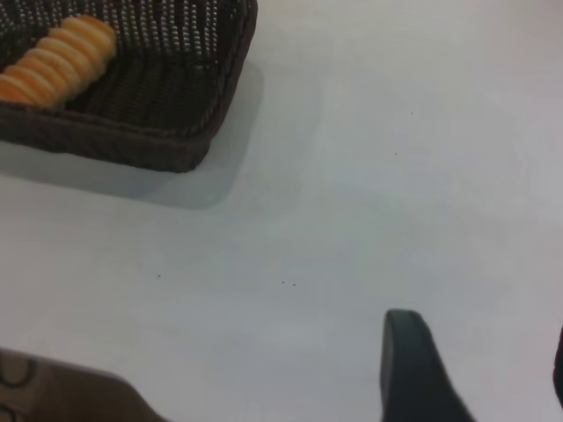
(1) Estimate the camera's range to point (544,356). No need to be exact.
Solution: Close to 43 centimeters.
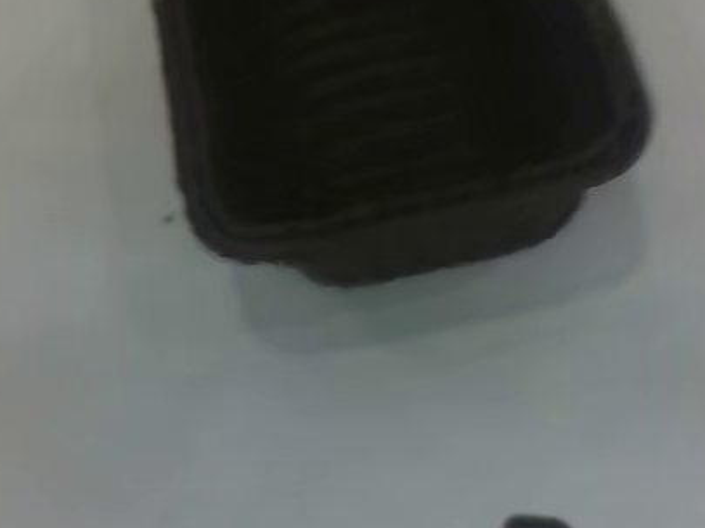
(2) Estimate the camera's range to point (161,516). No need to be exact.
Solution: Close to 47 centimeters.
